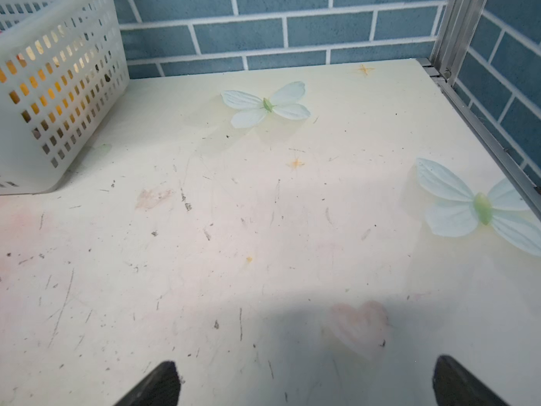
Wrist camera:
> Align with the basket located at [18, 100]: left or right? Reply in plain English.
To grasp the basket located at [18, 100], the jaws have to slide left.
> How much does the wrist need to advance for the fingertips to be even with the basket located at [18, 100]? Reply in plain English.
The forward distance from the fingertips along the gripper's pointing direction to the basket located at [18, 100] is 5.7 inches.
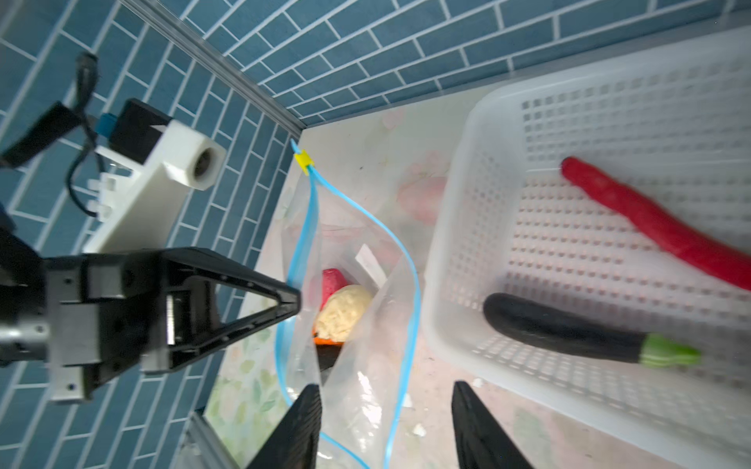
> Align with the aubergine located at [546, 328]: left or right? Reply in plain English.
To grasp the aubergine located at [546, 328], the jaws have to slide right.
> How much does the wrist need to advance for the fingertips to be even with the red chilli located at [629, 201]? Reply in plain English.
The forward distance from the fingertips along the gripper's pointing direction to the red chilli located at [629, 201] is 7.2 inches.
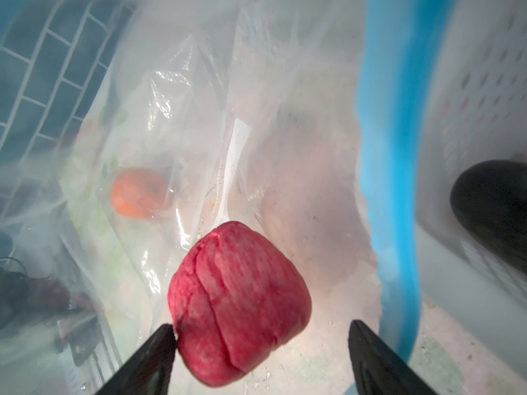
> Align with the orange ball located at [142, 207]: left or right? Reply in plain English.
To grasp the orange ball located at [142, 207], the jaws have to slide left.
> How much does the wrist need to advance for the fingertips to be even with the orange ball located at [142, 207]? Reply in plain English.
The forward distance from the fingertips along the gripper's pointing direction to the orange ball located at [142, 207] is 8.9 inches.
